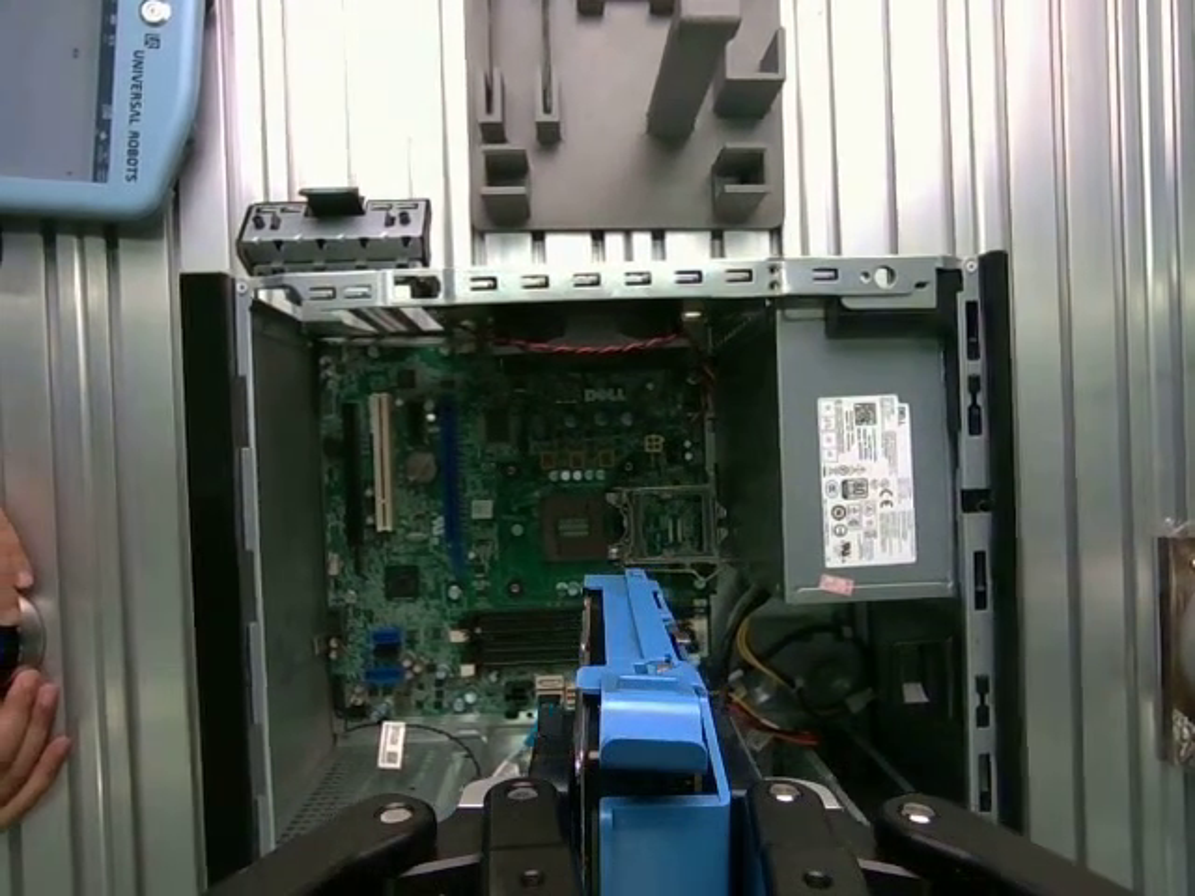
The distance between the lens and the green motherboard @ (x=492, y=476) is 47.0 cm.
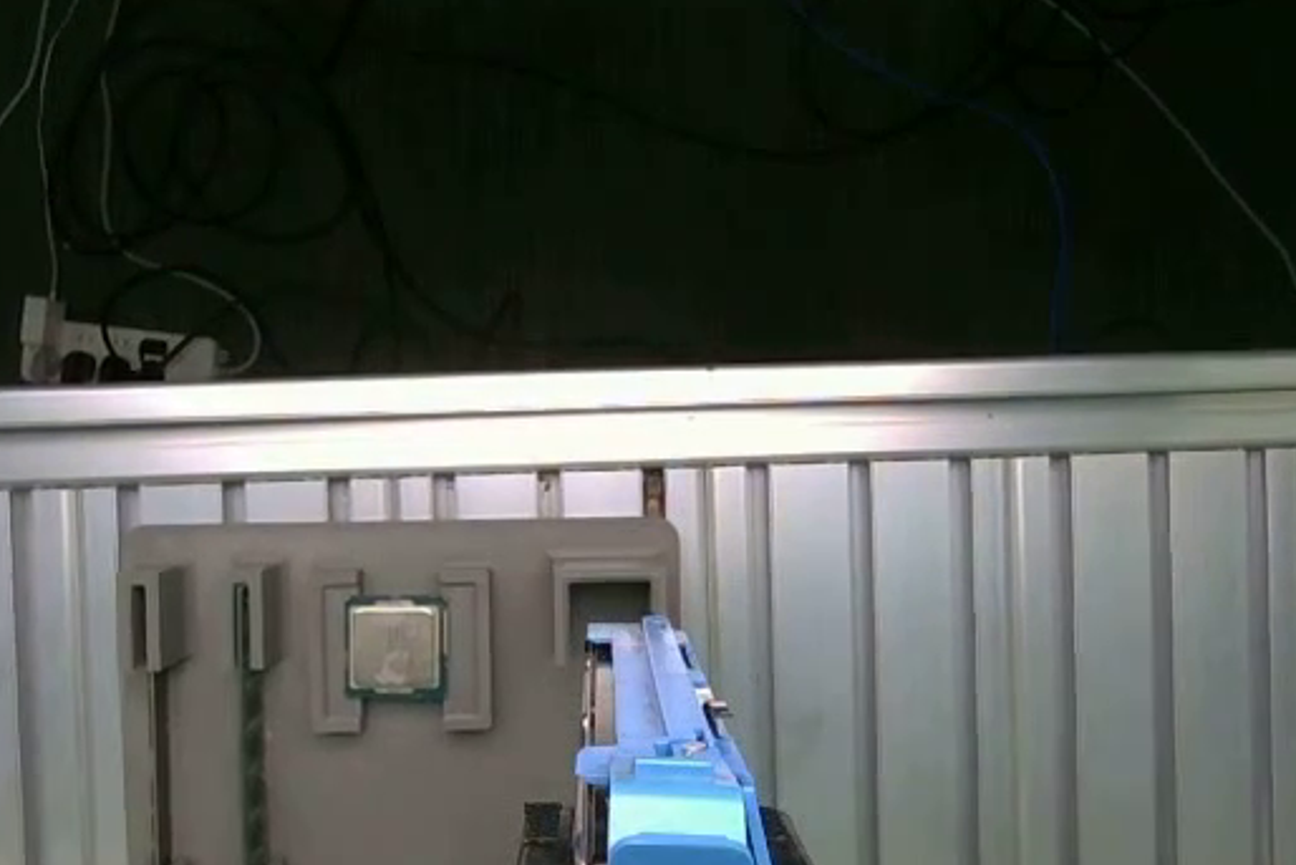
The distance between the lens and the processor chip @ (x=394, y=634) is 36.0 cm.
